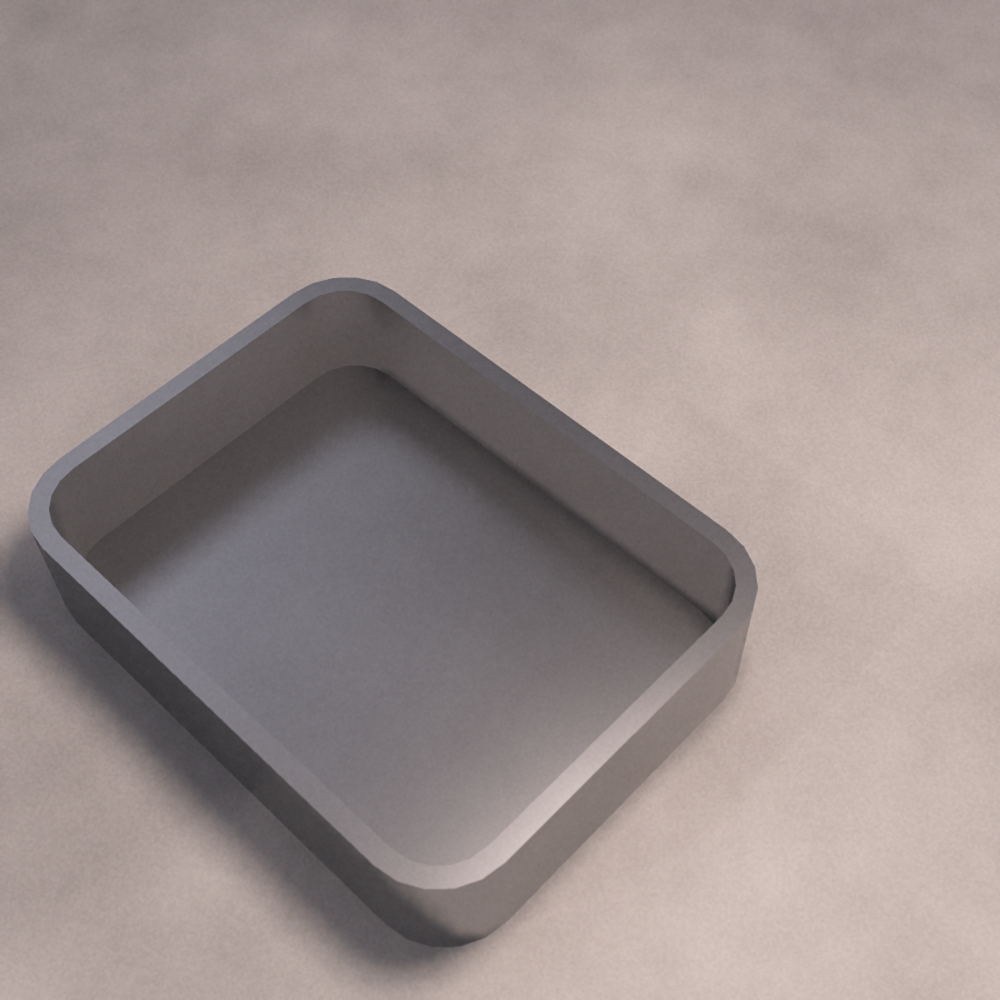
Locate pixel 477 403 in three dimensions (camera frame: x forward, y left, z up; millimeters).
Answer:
(316, 5, 20)

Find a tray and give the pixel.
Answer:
[398, 599]

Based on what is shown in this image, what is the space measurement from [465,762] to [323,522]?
64 millimetres

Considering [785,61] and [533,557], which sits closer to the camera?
[533,557]

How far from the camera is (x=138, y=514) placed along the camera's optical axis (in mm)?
317

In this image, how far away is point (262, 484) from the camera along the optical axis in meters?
0.321

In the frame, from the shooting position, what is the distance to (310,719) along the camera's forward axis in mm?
287

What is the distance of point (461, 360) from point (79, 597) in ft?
0.295

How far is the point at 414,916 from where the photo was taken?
25.4cm

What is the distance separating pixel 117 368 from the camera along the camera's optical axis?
34.5 centimetres

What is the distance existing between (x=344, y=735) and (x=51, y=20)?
0.247 meters

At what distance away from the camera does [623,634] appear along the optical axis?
0.298m

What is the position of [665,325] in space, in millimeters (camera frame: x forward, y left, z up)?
(351, -39, 41)

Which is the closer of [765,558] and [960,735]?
[960,735]

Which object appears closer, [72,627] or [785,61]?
[72,627]

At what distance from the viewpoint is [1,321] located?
354 millimetres

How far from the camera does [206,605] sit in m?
0.303

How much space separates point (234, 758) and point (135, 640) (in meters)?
0.028
